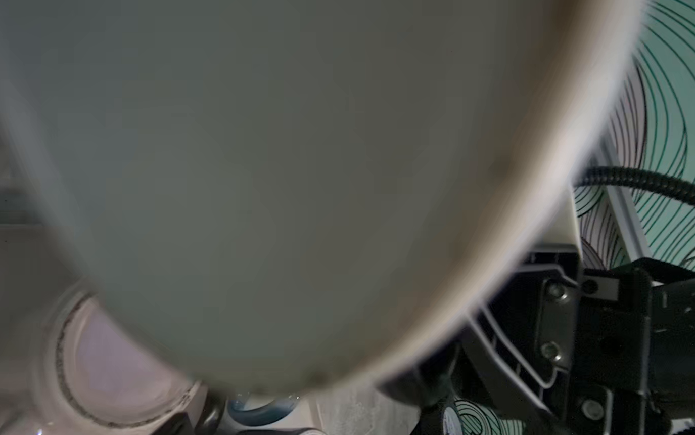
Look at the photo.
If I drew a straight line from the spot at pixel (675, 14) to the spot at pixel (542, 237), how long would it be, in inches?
23.7in

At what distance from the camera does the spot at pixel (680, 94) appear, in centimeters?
49.0cm

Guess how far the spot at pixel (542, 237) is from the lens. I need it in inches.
5.4in

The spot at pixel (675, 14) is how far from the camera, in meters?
0.488m

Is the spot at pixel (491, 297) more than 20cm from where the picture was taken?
No

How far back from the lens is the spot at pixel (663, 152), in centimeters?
50.2cm

